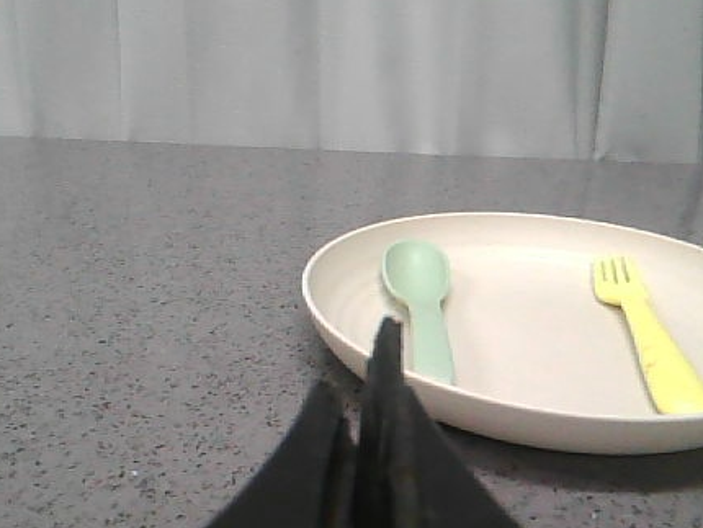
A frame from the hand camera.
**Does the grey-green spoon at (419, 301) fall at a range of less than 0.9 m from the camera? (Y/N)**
Y

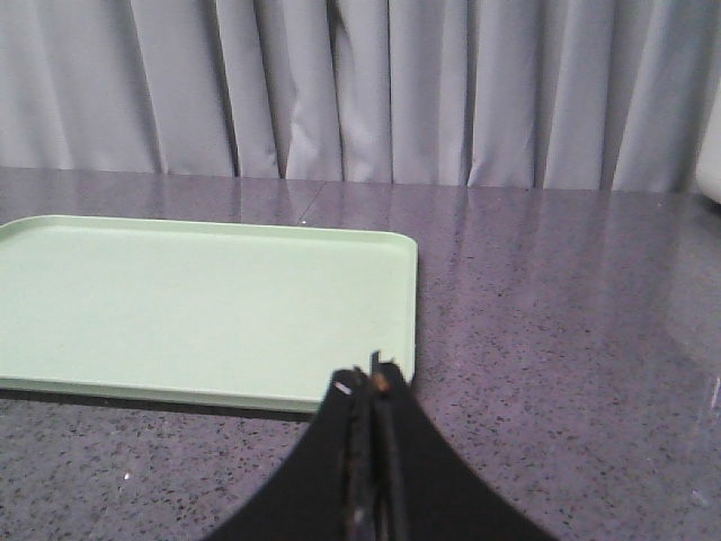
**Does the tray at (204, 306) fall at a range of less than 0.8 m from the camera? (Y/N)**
Y

